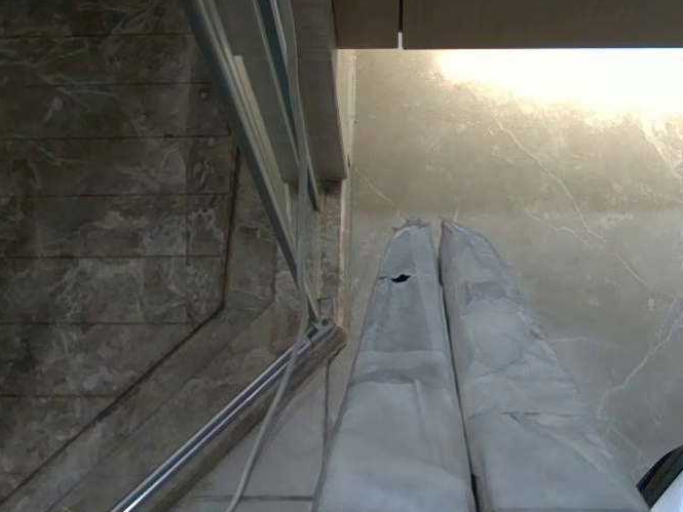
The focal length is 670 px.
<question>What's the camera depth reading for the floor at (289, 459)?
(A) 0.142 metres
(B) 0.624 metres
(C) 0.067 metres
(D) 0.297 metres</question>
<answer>B</answer>
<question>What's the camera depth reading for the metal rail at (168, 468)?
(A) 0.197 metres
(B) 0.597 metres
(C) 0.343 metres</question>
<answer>B</answer>
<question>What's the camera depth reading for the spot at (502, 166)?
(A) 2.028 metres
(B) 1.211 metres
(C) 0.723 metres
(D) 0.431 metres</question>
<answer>C</answer>
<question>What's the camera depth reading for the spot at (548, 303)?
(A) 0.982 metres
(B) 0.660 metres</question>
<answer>B</answer>
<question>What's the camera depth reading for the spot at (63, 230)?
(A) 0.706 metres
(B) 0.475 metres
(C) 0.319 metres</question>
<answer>A</answer>
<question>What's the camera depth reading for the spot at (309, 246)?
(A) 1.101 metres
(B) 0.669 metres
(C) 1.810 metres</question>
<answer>B</answer>
